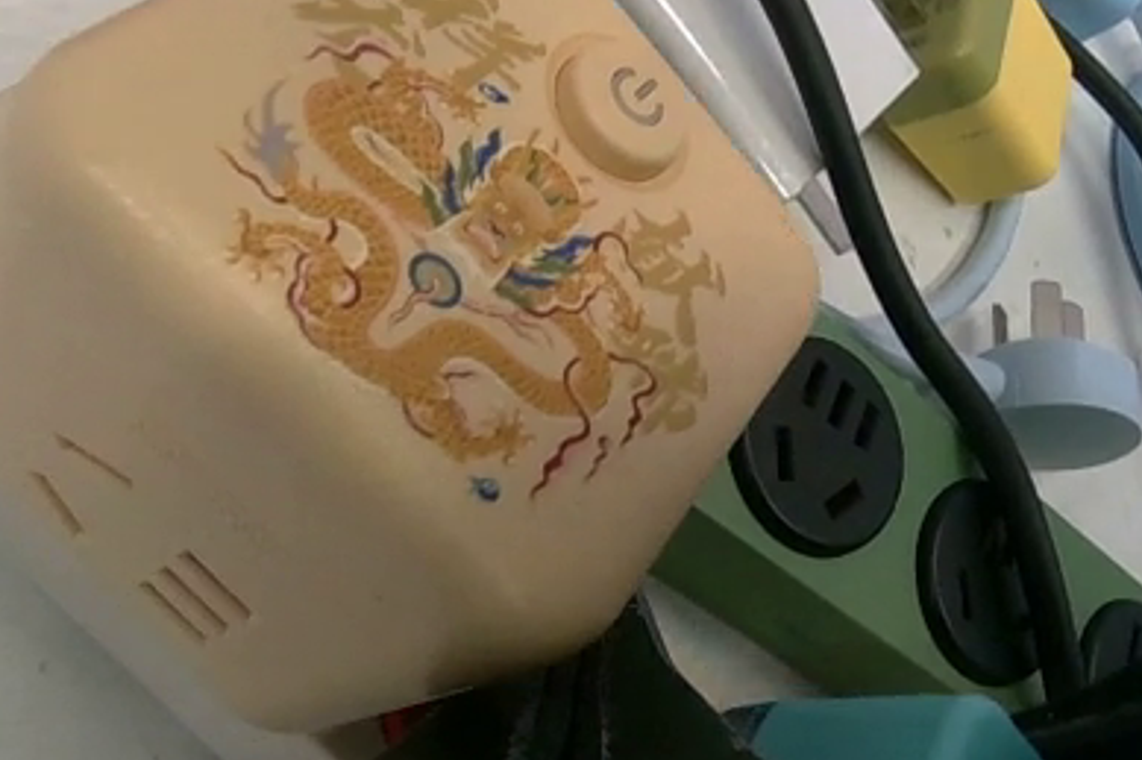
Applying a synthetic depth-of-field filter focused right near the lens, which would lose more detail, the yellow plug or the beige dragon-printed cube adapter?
The yellow plug.
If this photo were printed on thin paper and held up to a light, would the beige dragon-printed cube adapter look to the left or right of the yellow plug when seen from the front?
Left.
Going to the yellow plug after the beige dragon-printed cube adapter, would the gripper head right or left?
Right.
